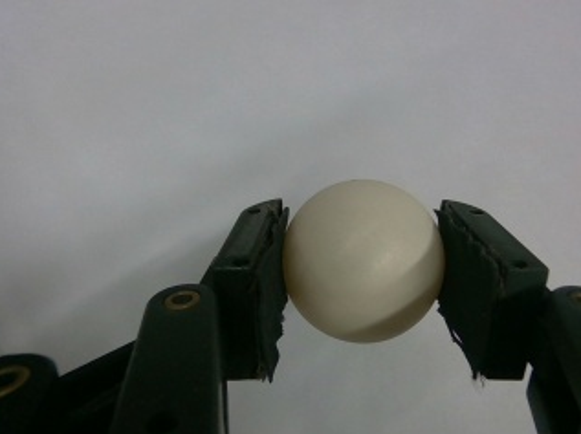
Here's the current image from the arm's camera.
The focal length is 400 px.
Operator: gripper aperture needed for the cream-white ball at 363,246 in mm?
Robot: Close to 33 mm.
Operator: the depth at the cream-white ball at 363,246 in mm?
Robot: I'd estimate 77 mm.
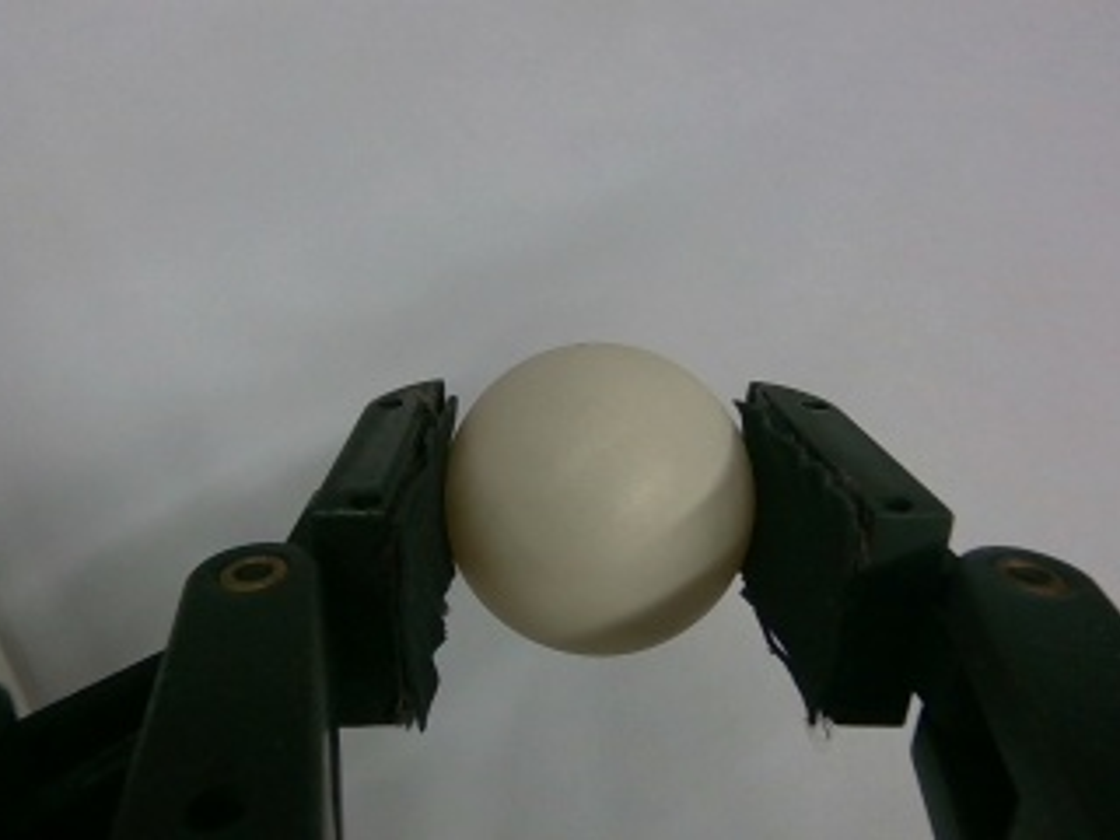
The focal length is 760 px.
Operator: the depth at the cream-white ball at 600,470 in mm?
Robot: I'd estimate 76 mm.
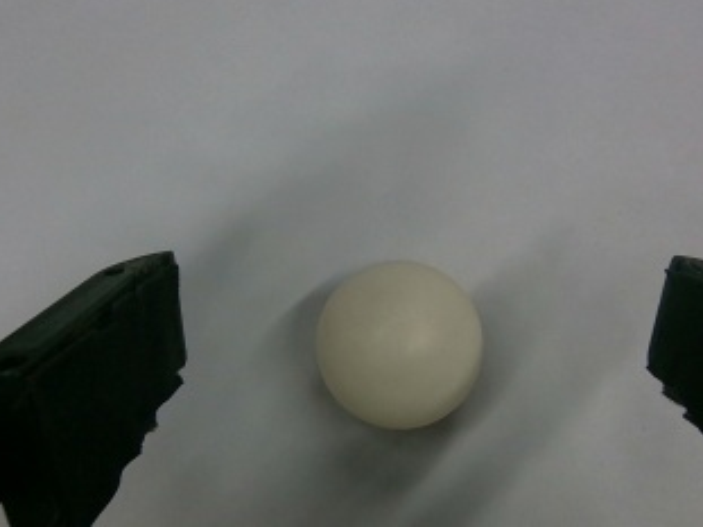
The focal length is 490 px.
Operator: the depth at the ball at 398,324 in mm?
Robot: I'd estimate 107 mm.
